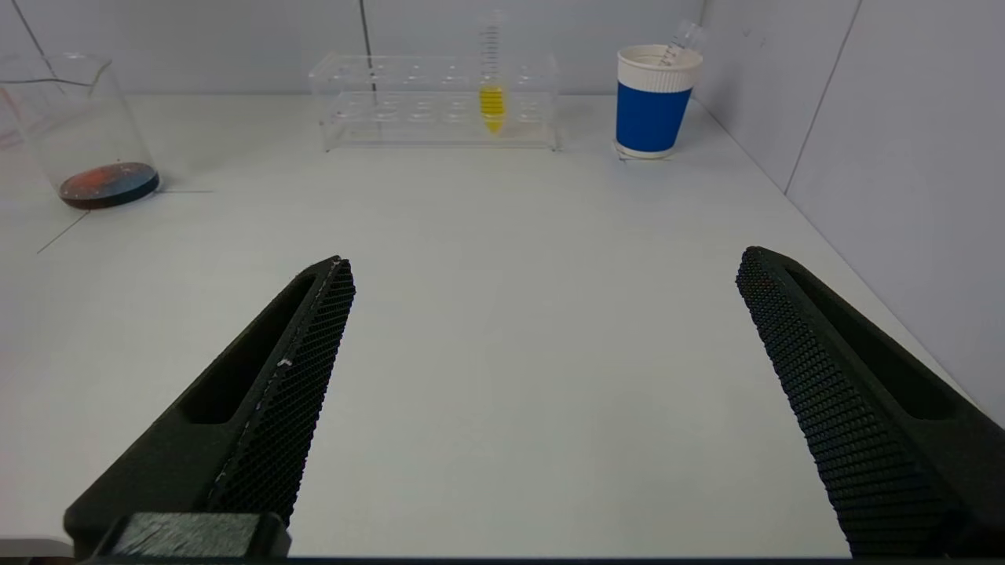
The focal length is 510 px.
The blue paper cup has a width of 6.3 cm.
